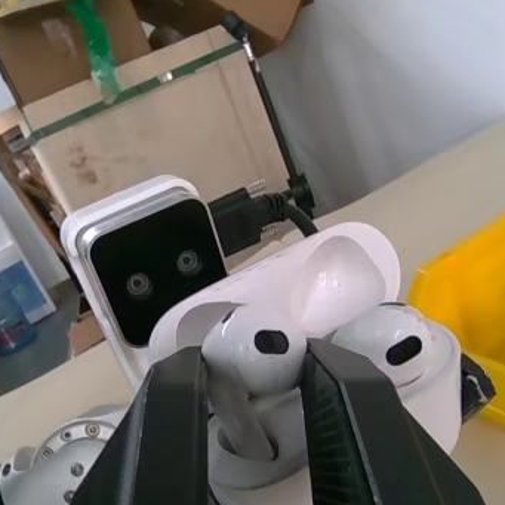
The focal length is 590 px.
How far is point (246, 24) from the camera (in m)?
0.985
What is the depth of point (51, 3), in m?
0.918
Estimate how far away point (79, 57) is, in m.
0.954
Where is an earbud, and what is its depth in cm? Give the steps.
Position in the image: (255, 348)
Edges: (237, 382), (281, 315)
Span in pixels = sqrt((281 - 237)^2 + (382 - 315)^2) = 80 px
True span: about 1.3 cm
Depth = focal length * true span / span in pixels = 590 * 1.3 / 80 = 9.6 cm
